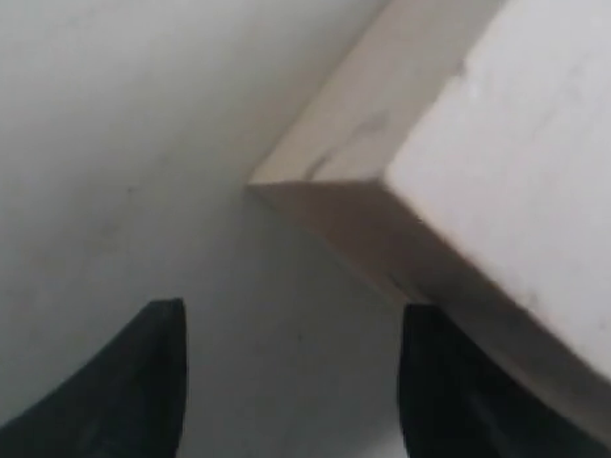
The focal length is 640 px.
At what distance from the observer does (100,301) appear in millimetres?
145

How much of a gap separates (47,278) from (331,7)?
0.093 metres

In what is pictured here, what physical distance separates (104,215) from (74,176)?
11 mm

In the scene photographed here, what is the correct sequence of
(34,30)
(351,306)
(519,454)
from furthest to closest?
(351,306), (34,30), (519,454)

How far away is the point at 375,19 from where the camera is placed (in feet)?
0.529

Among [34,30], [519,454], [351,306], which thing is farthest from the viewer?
[351,306]

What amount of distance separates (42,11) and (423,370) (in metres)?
0.109

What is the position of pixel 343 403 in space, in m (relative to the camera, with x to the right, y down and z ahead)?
(0.009, 0.042, 0.162)

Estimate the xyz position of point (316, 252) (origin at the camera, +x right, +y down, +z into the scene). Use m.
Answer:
(0.003, 0.006, 0.159)

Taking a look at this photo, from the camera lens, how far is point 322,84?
15.8cm

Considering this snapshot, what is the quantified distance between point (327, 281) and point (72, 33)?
0.271 feet

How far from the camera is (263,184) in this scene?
0.452ft

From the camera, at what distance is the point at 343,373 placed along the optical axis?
0.162 metres

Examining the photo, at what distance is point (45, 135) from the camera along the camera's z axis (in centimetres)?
14.0

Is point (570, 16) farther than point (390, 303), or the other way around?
point (390, 303)

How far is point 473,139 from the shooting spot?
8.1 centimetres

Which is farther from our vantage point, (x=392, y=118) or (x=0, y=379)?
(x=0, y=379)

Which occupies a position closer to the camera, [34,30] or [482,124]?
[482,124]

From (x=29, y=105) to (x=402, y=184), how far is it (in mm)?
97

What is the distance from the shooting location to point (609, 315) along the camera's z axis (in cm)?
8.8

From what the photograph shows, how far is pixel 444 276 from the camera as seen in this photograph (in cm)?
9.6

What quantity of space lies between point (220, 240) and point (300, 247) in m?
0.020

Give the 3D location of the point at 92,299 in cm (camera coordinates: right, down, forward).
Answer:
(-4.7, 1.6, 14.5)
